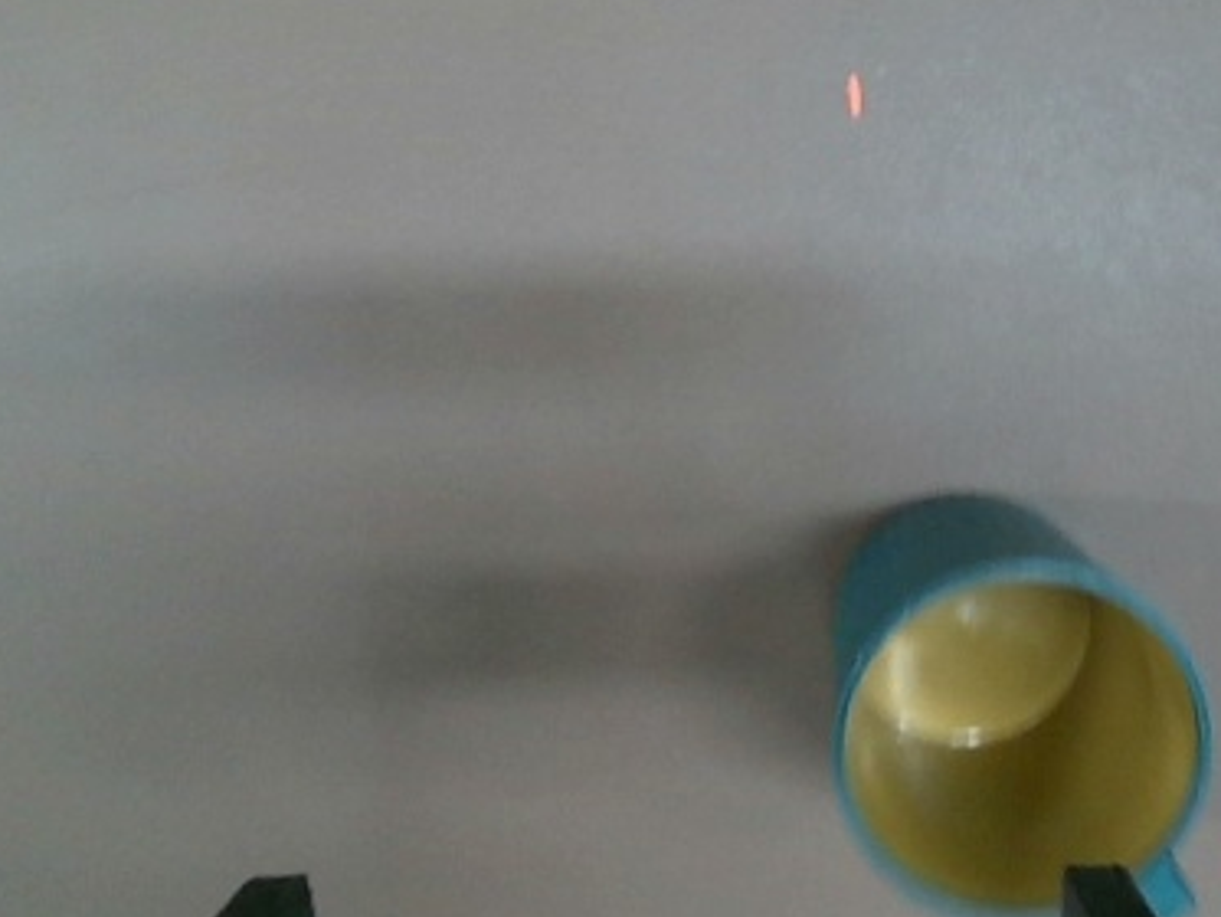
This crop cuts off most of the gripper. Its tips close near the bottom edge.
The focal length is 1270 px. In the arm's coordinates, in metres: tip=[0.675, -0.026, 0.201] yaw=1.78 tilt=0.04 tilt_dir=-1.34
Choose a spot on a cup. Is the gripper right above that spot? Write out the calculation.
Cup: pixel (1022, 712)
Spot straight below the gripper: (757, 554)
Error right in the image ≈ 0.077 m
Error up in the image ≈ -0.047 m
Image right, in the arm's axes = (cos(yaw), sin(yaw)) = (cos(1.78), sin(1.78)) = (-0.208, 0.978)
Image up, in the arm's axes = (-sin(yaw), cos(yaw)) = (-0.978, -0.208)
Move = error right × image right + error up × image up = 0.077 × (-0.208, 0.978) + (-0.047) × (-0.978, -0.208) = (0.030, 0.085) m
New position = tip + move = (0.675, -0.026) + (0.030, 0.085) = (0.705, 0.059) m
Length of the move = √(0.030² + 0.085²) = 0.090 m
Lined up (within 0.02 m)? 0.090 ≥ 0.02, so no
